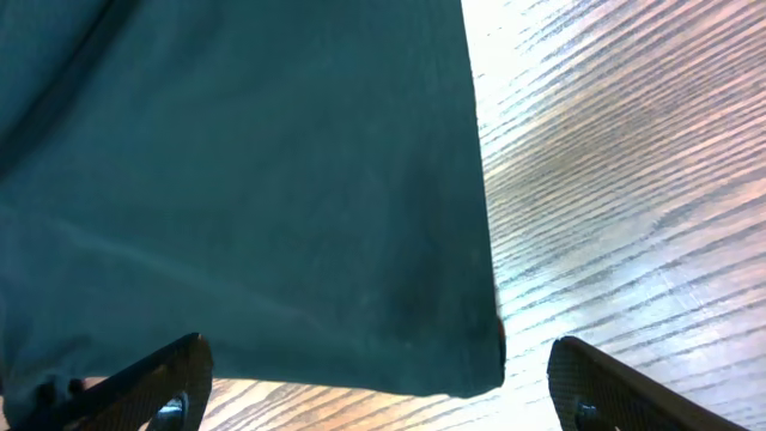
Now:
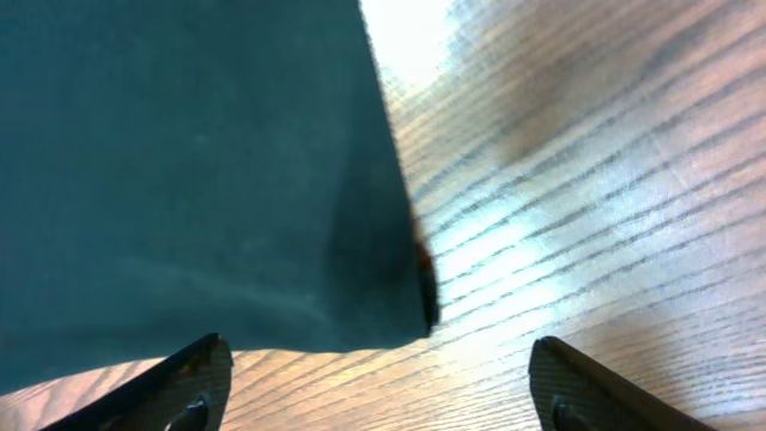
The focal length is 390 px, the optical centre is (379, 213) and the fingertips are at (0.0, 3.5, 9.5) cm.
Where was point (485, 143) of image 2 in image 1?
[541, 262]
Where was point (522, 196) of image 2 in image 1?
[566, 302]
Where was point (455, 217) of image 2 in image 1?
[515, 311]
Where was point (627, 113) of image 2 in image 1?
[642, 254]
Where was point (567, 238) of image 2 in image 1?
[600, 336]
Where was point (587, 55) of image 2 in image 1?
[614, 215]
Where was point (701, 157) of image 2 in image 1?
[695, 288]
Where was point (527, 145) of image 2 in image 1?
[571, 267]
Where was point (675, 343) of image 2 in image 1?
out of view
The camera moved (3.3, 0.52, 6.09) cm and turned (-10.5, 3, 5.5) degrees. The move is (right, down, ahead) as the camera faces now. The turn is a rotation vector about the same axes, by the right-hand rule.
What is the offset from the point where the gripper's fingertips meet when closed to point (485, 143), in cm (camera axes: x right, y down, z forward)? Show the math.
In image 1: (541, 262)
Lens distortion: small
Corrected for the turn = (541, 262) rotated by (10.5, -3, -5.5) degrees = (518, 176)
Parallax in x = 518 - 485 = 33 px
Pixels from centre = 518 - 379 = 139 px
Depth = (focal length * move right - pixels from centre * move ahead) / parallax = (390 * 3.3 - 139 * 6.09) / 33 = (1287 - 846.51) / 33 = 440.49 / 33 = 13.3 cm
Right of the camera = (x - centre x) * depth / focal length = (485 - 379) * 13.3 / 390 = 3.6 cm
Down from the camera = (y - centre y) * depth / focal length = (143 - 213) * 13.3 / 390 = -2.4 cm
Offset = (right, down, depth) - fingertips = (3.6, -2.4, 13.3) - (0.0, 3.5, 9.5) = (3.6, -5.9, 3.8) cm
Is that point where the fingertips would close? no
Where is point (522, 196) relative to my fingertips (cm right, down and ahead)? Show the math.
In image 1: (566, 302)
Lens distortion: small, but the parallax is too slight for a reliable depth
Estimated depth ~ 13.4 cm
Right of the camera = (x - centre x) * depth / focal length = (522 - 379) * 13.4 / 390 = 4.9 cm
Down from the camera = (y - centre y) * depth / focal length = (196 - 213) * 13.4 / 390 = -0.6 cm
Offset = (right, down, depth) - fingertips = (4.9, -0.6, 13.4) - (0.0, 3.5, 9.5) = (4.9, -4.1, 3.9) cm
Is that point where the fingertips would close? no
